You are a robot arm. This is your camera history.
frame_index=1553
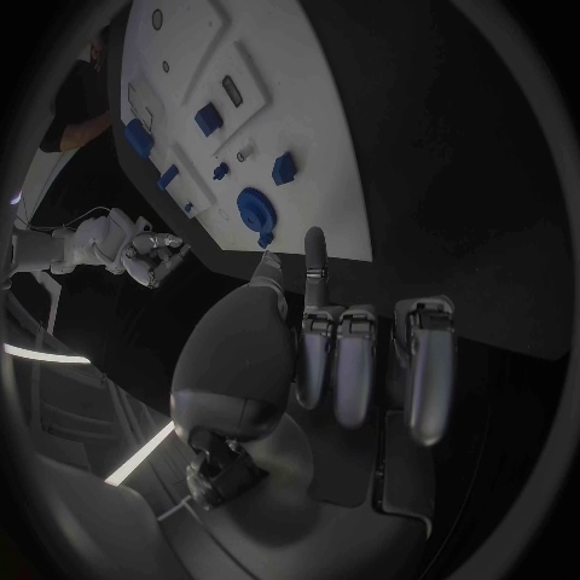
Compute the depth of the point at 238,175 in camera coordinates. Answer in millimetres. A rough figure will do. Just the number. 190
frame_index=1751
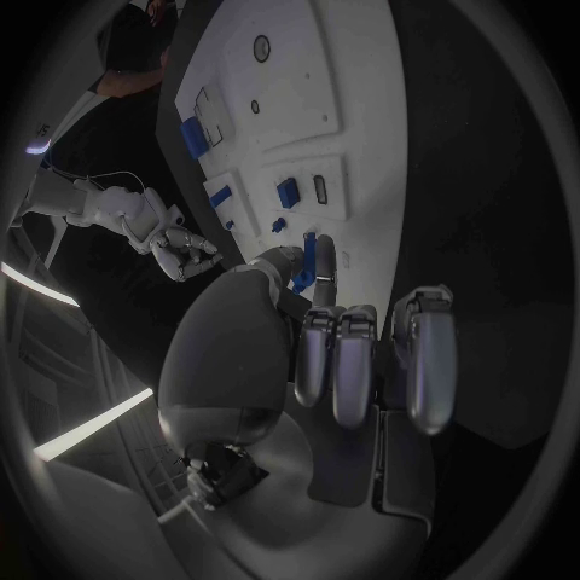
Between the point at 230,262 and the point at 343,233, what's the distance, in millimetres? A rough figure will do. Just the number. 522
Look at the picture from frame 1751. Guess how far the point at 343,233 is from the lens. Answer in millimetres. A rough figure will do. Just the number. 172
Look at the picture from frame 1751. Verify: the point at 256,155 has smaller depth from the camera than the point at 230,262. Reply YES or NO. YES
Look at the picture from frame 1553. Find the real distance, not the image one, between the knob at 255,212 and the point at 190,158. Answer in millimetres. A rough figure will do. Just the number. 141
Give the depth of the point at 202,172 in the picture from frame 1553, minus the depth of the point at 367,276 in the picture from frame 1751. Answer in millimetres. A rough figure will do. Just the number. 30
